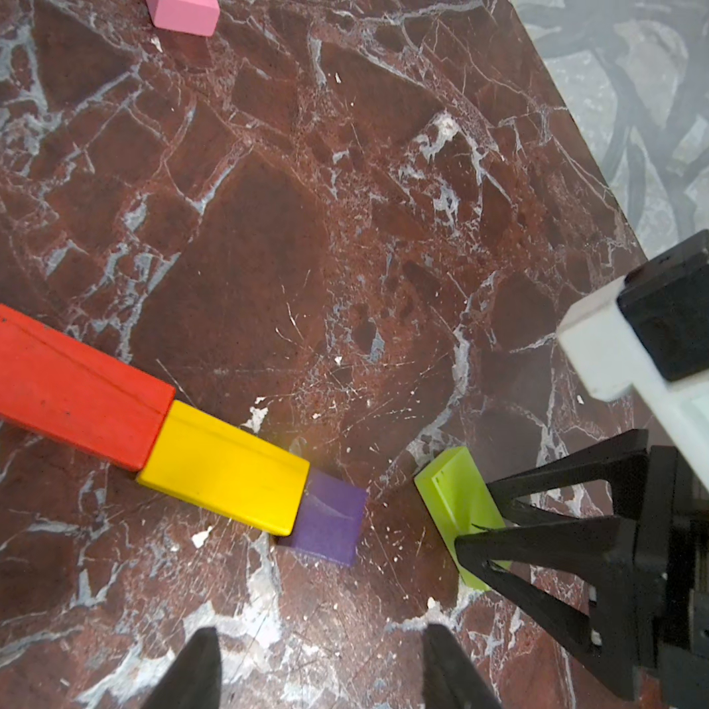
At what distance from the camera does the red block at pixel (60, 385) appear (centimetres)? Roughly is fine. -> 14 centimetres.
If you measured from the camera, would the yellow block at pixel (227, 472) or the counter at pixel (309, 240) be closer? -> The yellow block.
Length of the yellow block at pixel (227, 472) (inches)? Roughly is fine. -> 2 inches.
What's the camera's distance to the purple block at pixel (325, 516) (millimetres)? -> 181 millimetres.
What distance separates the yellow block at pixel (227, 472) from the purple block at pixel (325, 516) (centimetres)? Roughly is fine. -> 4 centimetres.
